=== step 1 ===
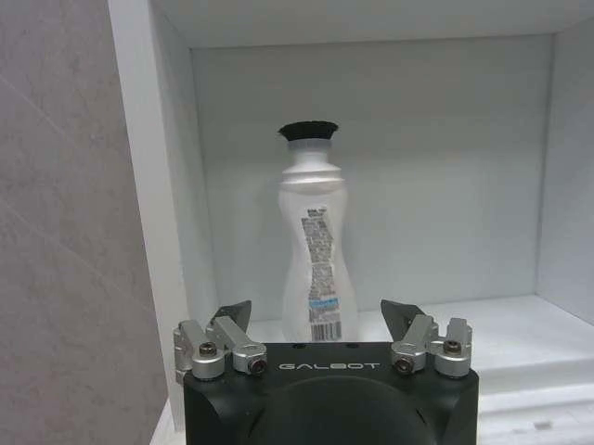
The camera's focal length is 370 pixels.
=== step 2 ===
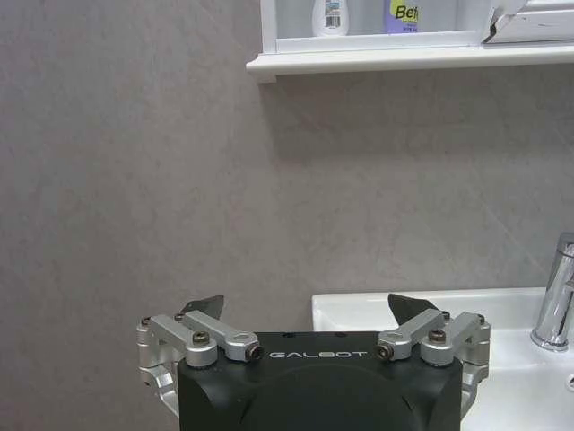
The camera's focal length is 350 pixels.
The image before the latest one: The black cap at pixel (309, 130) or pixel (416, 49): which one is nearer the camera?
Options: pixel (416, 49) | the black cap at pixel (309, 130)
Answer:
the black cap at pixel (309, 130)
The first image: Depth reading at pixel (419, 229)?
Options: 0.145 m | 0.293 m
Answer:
0.293 m
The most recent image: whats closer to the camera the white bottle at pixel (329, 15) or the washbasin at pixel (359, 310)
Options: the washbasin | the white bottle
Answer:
the white bottle
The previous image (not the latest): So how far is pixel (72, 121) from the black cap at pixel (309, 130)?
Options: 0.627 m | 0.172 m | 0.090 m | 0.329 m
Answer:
0.172 m
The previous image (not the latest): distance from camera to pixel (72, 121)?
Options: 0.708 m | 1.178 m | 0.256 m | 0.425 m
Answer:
0.256 m
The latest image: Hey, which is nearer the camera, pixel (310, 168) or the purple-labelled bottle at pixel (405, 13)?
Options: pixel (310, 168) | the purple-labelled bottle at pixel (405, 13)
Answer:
the purple-labelled bottle at pixel (405, 13)
